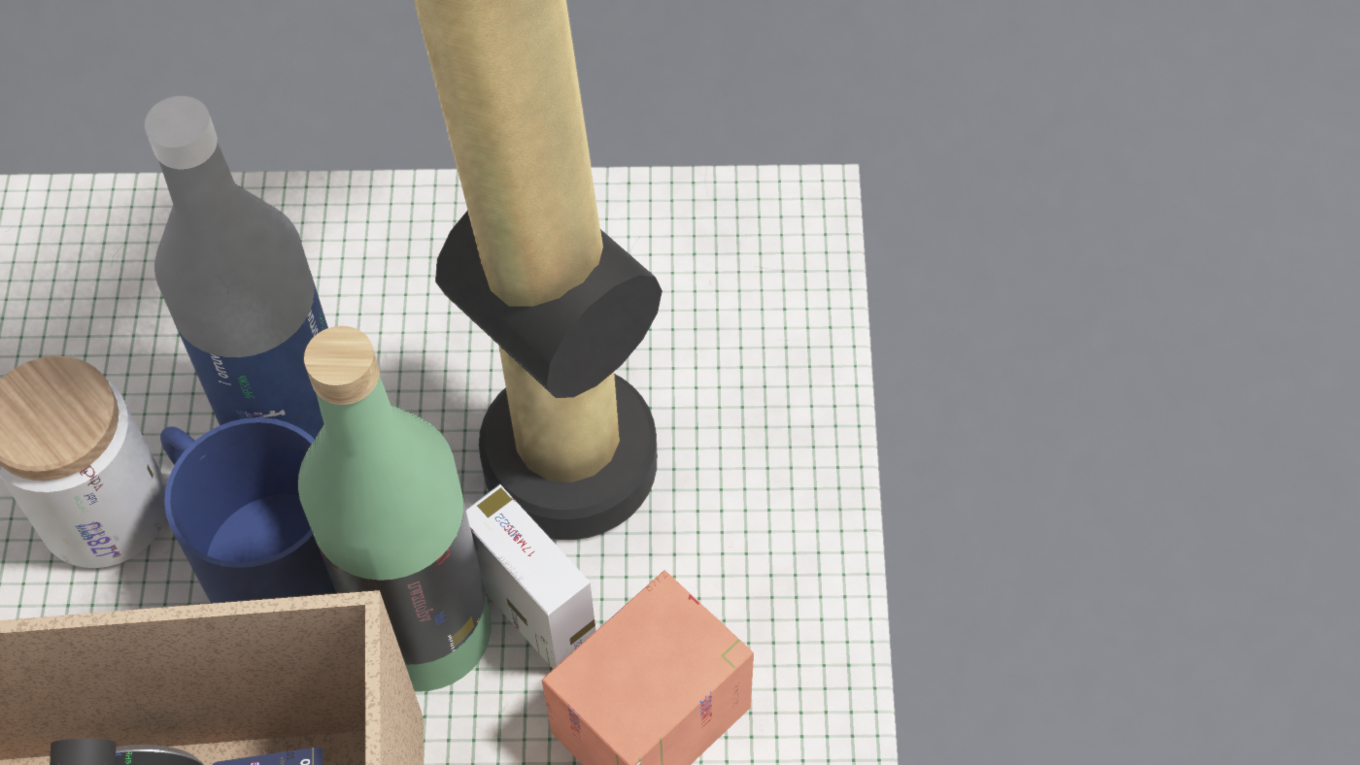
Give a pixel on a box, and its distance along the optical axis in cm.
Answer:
[530,578], 103.6 cm

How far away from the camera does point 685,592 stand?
3.394 feet

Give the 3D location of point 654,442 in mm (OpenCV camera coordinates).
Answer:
(-15, 34, 1135)

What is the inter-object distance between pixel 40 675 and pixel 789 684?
0.396 m

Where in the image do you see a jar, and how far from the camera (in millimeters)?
(78,462), 1036 millimeters

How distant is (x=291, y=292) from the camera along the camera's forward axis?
3.322 ft

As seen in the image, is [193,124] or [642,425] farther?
[642,425]

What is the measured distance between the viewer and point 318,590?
108.9 centimetres

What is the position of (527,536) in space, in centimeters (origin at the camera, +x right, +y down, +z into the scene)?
(-8.1, 8.2, 104.8)

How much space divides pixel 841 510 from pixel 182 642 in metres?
0.389

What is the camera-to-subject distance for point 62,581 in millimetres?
1131

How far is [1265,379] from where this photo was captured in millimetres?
2240

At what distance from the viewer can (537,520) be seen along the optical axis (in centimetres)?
112.0

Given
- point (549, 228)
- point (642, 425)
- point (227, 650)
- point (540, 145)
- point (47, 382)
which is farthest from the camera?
point (642, 425)

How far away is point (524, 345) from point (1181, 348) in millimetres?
1451

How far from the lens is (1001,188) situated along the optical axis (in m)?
2.375

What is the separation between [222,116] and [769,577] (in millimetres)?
1517

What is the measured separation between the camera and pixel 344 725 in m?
1.071

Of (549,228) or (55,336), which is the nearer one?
(549,228)
